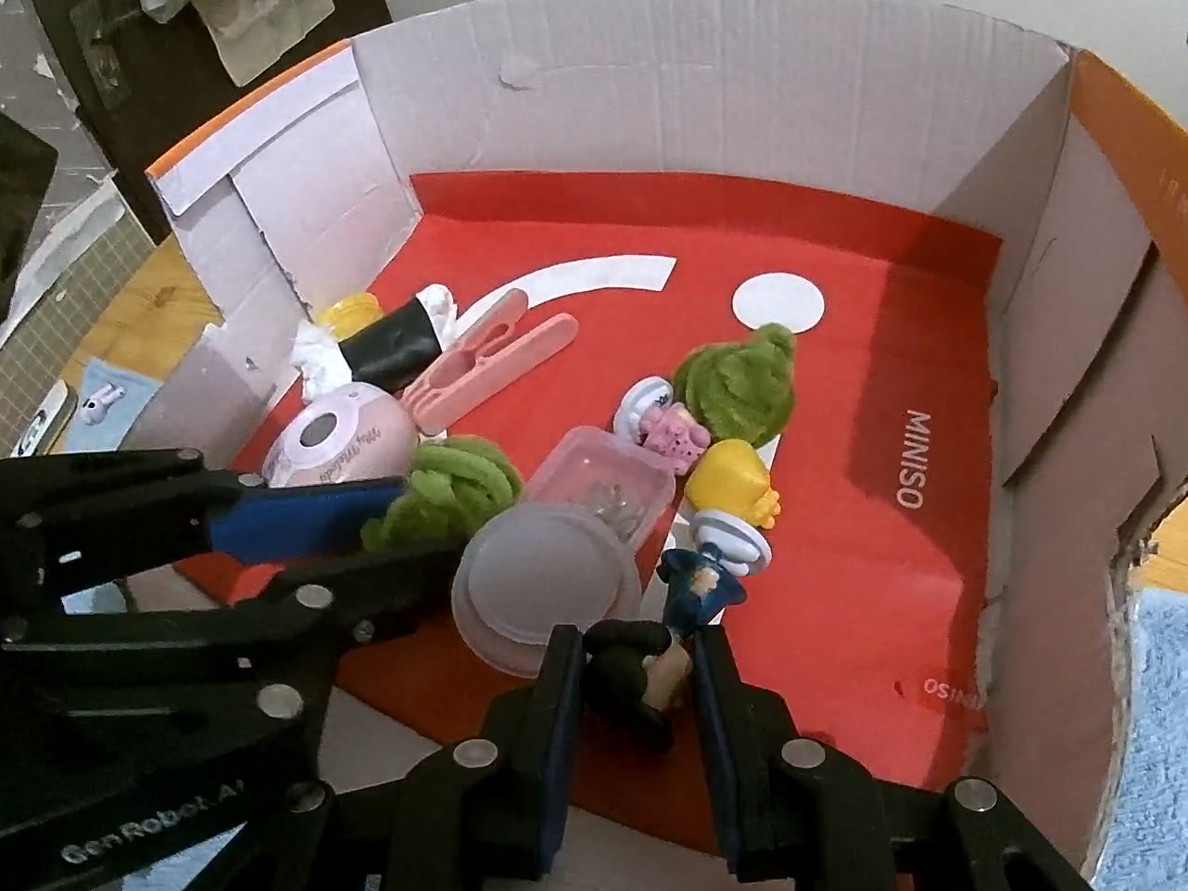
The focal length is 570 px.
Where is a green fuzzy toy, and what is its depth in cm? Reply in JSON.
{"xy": [733, 389], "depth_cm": 13.7}
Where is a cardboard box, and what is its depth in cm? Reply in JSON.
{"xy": [821, 92], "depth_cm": 14.3}
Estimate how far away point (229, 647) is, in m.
0.072
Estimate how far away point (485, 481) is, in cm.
13.8
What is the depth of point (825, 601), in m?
0.130
